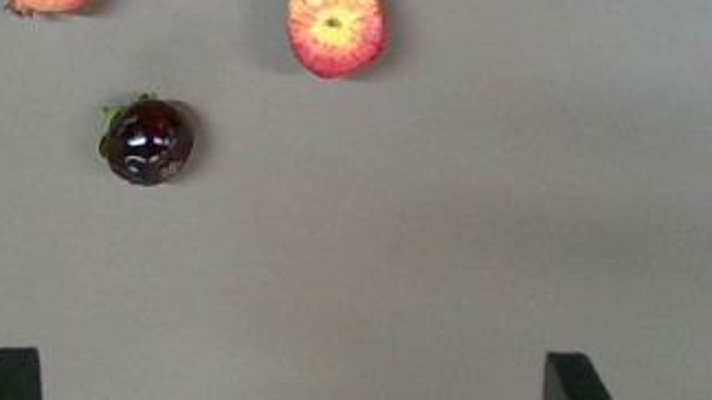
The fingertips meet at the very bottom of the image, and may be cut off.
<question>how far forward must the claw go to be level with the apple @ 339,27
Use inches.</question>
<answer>15.5 in</answer>
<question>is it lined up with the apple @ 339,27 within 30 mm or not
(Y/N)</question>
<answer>N</answer>
